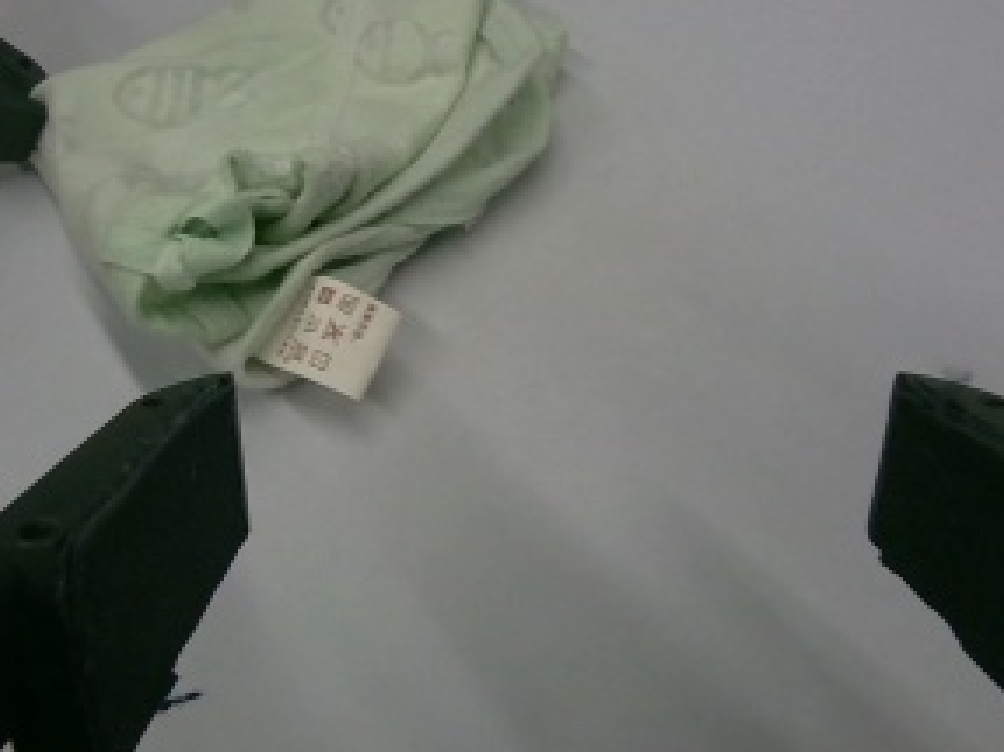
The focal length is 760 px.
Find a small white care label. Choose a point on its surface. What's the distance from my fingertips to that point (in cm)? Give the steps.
Where the fingertips would meet: pixel (548, 400), depth ≈ 11.2 cm
Small white care label: pixel (330, 341), depth ≈ 16.3 cm
Ahead = object depth − fingertip depth = 16.3 − 11.2 = 5.1 cm
Right of the fingertips ≈ -4.3 cm
Down from the fingertips ≈ -1.0 cm
Total distance = √(ahead² + right² + down²) = √(5.1² + (-4.3)² + (-1.0)²) = 6.7 cm
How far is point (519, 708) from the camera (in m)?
0.118
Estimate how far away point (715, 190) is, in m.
0.183
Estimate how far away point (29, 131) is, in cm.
19.6
